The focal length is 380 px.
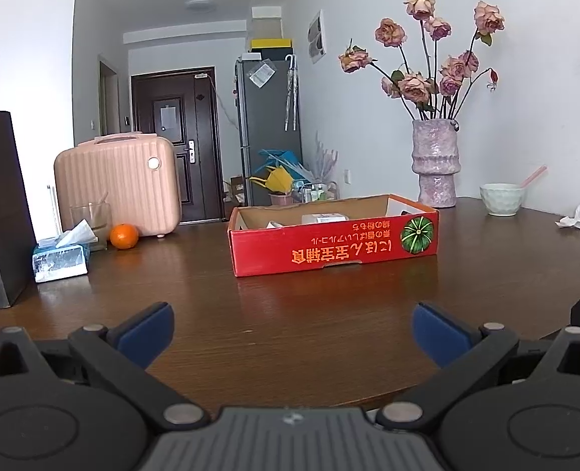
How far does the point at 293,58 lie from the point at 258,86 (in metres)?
0.431

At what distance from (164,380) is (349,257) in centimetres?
34.1

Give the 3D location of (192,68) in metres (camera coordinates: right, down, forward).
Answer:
(-1.351, -2.273, 4.649)

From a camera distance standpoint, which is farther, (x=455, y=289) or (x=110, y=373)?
(x=455, y=289)

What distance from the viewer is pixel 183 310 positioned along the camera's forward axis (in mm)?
441

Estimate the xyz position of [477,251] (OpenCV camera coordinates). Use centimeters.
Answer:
(31.1, 3.0, 56.6)

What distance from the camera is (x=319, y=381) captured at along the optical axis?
28.8cm

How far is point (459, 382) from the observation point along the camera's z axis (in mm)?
69

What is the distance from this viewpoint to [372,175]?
1952 millimetres

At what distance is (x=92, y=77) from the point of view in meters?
3.040

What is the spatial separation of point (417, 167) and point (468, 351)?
96.3 cm

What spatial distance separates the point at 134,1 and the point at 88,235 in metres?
3.793

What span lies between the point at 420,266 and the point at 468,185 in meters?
0.740

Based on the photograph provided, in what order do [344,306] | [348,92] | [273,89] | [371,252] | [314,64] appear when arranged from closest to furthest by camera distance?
[344,306], [371,252], [348,92], [314,64], [273,89]

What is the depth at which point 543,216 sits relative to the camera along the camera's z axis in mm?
732

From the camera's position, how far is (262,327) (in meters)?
0.391

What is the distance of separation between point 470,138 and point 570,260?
72.3cm

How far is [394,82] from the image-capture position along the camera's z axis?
0.850 metres

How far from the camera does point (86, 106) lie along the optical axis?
2.923m

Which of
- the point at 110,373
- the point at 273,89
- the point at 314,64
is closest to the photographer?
the point at 110,373

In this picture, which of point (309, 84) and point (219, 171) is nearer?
point (309, 84)

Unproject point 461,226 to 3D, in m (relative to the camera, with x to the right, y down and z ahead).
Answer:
(0.360, -0.015, 0.731)
